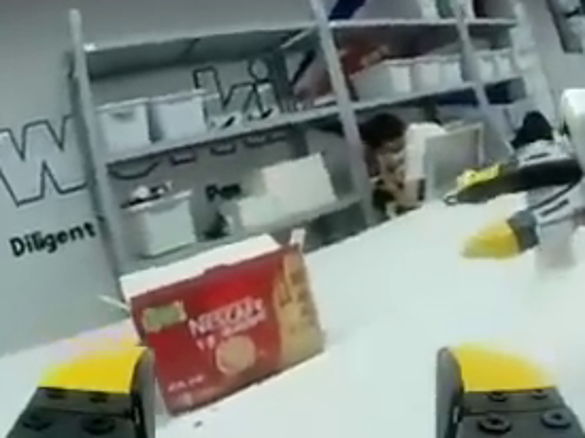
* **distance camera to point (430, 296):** 26.7 inches
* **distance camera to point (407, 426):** 15.3 inches
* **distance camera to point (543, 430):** 2.9 inches
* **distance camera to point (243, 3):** 106.8 inches
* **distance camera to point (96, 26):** 88.7 inches
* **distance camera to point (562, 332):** 18.2 inches
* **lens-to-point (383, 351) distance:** 21.4 inches
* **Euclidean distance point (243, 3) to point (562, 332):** 110.9 inches
